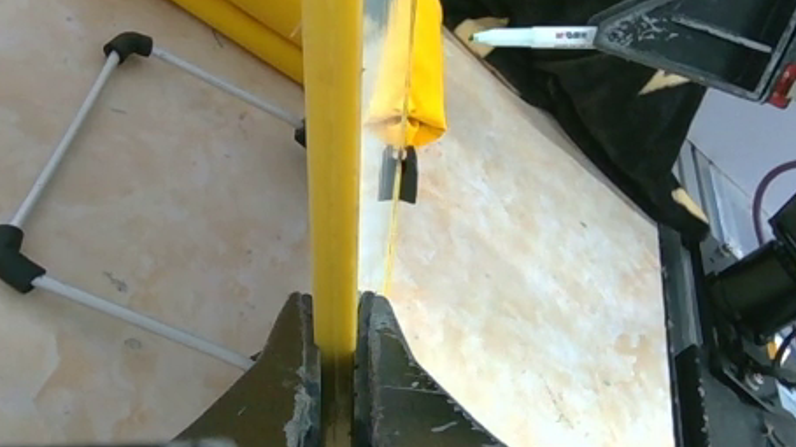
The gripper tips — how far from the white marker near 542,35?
26.0 centimetres

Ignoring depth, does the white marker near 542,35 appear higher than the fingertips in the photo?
yes

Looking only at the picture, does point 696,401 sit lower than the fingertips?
yes

